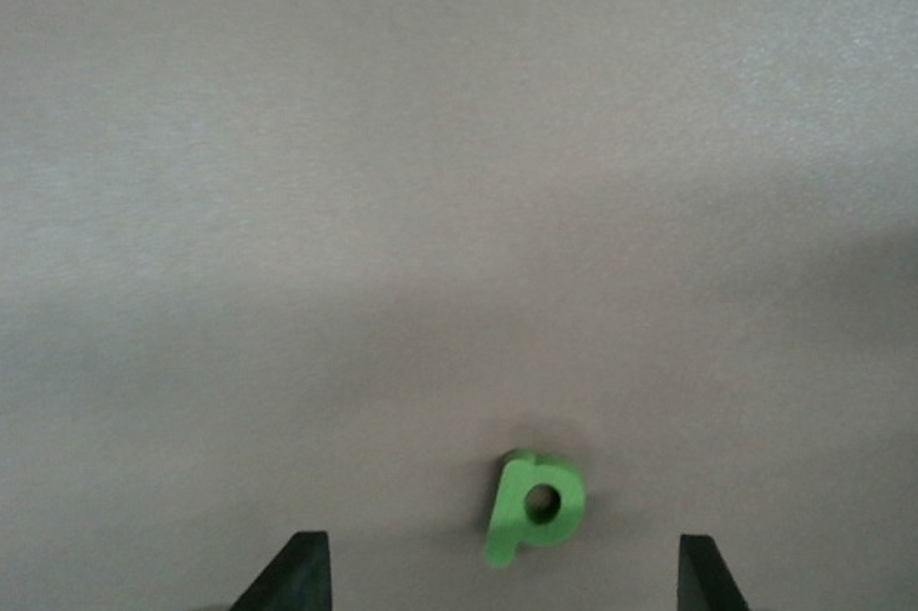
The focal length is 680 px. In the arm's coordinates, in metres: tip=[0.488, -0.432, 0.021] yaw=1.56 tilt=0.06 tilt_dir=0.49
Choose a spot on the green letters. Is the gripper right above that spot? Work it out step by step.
Green letters: pixel (535, 505)
Where the gripper would land: (505, 539)
Gap right in the picture ≈ 0.008 m
Gap up in the picture ≈ 0.007 m
Picture right, in the arm's axes = (cos(yaw), sin(yaw)) = (cos(1.56), sin(1.56)) = (0.011, 1.000)
Picture up, in the arm's axes = (-sin(yaw), cos(yaw)) = (-1.000, 0.011)
Move = gap right × picture right + gap up × picture up = 0.008 × (0.011, 1.000) + 0.007 × (-1.000, 0.011) = (-0.007, 0.008) m
Goal = tip + move = (0.488, -0.432) + (-0.007, 0.008) = (0.481, -0.424) m
Distance to move = √((-0.007)² + 0.008²) = 0.011 m
Lined up (within 0.02 m)? 0.011 < 0.02, so yes
